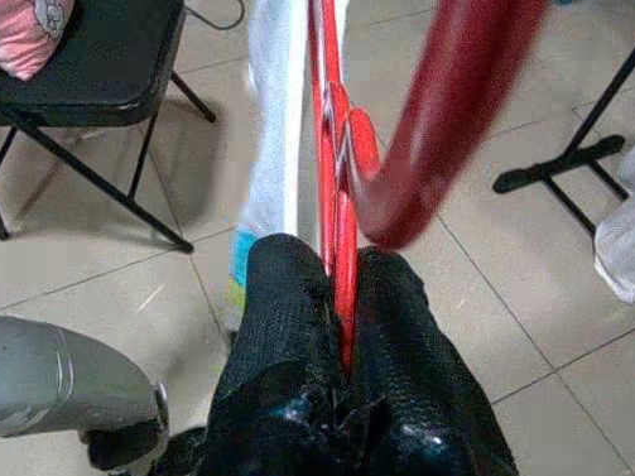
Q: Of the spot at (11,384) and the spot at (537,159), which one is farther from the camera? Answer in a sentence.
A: Comparing how far the spot at (537,159) and the spot at (11,384) are from the camera, the farther is the spot at (537,159).
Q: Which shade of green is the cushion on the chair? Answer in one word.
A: Pink
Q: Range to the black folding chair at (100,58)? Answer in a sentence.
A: The black folding chair at (100,58) sits 87.7 cm from the camera.
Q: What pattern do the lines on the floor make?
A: a grid of tiles
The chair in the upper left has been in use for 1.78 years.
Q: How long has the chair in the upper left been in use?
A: It has been in use for 1.78 years.
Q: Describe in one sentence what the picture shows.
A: A black gripper holds glossy red curved items above a pale floor, with a black-seated chair nearby and other black metal legs off to the right.
